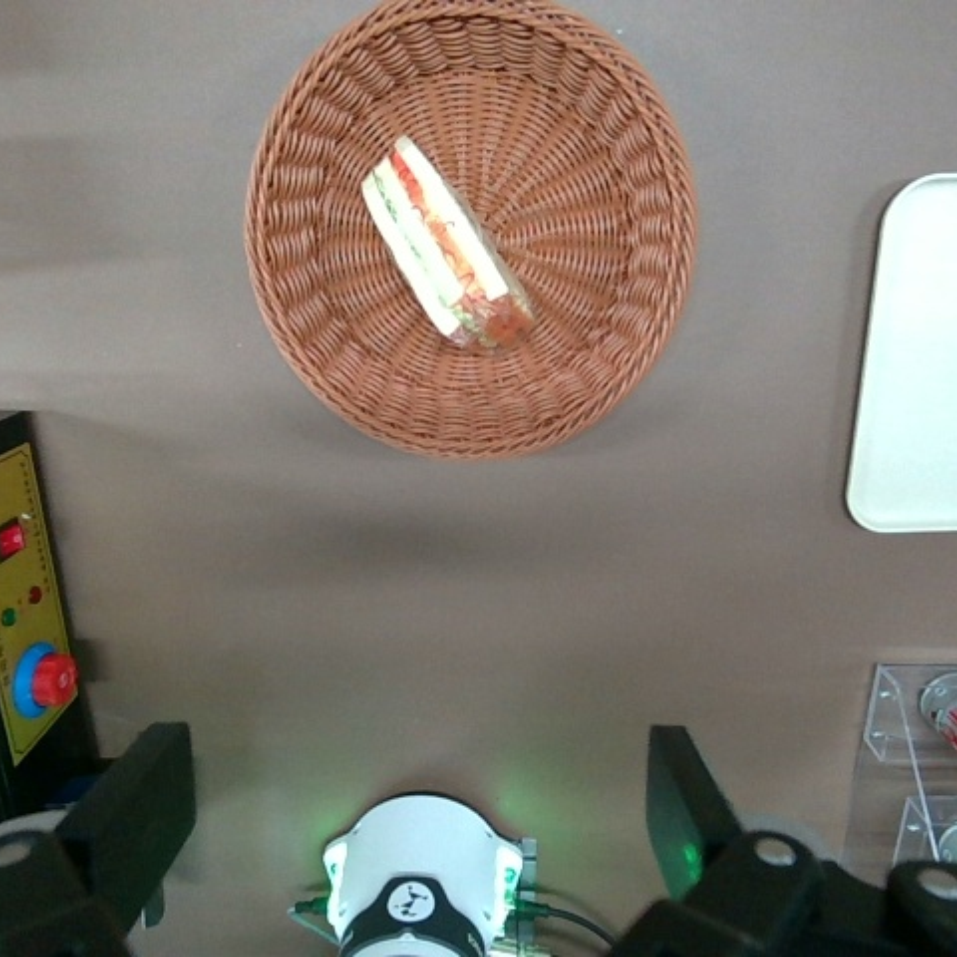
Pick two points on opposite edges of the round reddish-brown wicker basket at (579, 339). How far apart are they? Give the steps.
True size ≈ 29.3 cm
Opposite edges: (244, 229), (696, 229)
Size in the image = 696 - 244 = 452 px
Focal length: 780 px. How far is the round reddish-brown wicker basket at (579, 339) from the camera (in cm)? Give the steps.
Depth = focal length × true size / size in the image = 780 × 29.3 / 452 = 50.6 cm
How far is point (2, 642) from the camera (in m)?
0.575
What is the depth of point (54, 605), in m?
0.641
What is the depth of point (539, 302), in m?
0.553
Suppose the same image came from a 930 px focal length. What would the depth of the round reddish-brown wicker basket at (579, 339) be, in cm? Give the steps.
Depth = focal length × true size / size in the image = 930 × 29.3 / 452 = 60.3 cm
